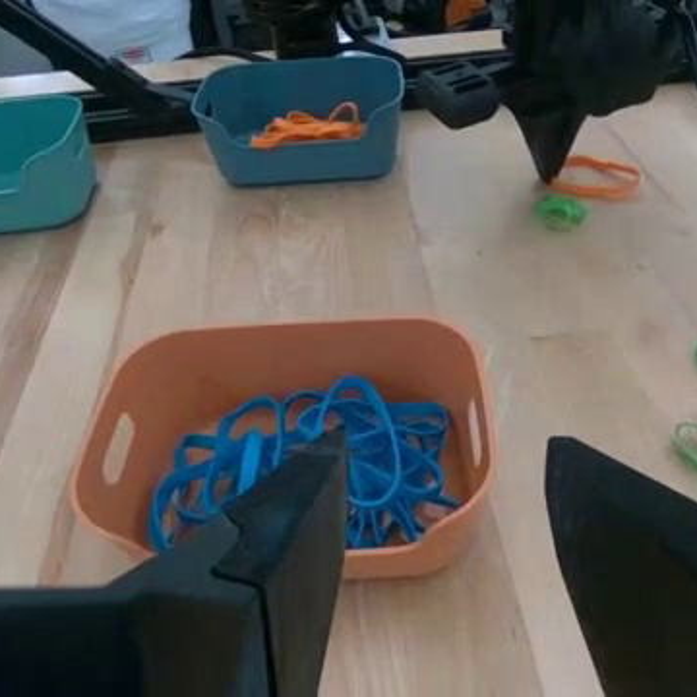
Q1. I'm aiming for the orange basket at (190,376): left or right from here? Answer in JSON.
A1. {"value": "left"}

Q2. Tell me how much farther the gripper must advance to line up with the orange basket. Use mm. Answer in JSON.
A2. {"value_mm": 172}

